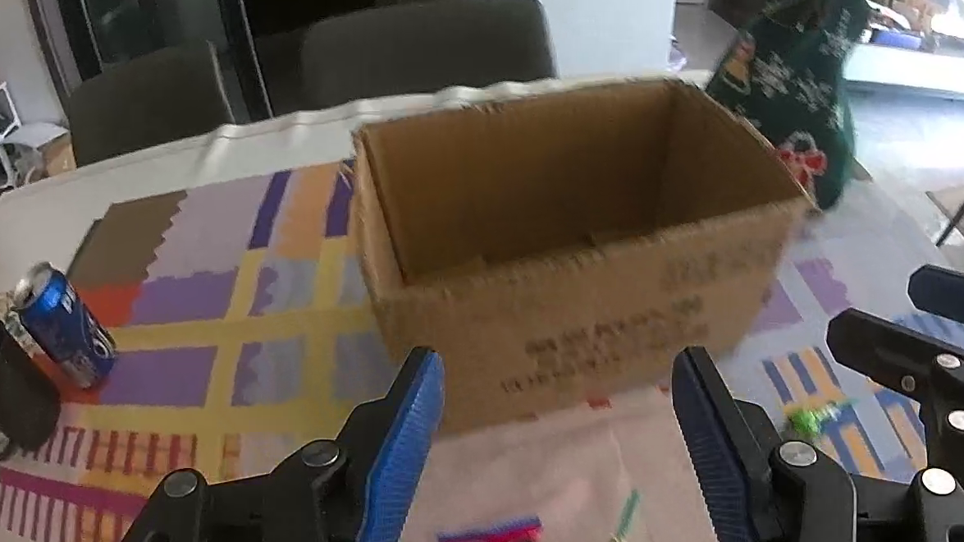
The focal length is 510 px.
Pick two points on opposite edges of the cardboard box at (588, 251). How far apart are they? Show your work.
Physical size ~ 19.8 cm
Edge pixels: (554, 93), (619, 390)
Apparent size = sqrt((619 - 554)**2 + (390 - 93)**2) = 304 px
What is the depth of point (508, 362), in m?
0.253
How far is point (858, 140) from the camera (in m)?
1.983
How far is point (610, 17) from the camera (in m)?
1.386
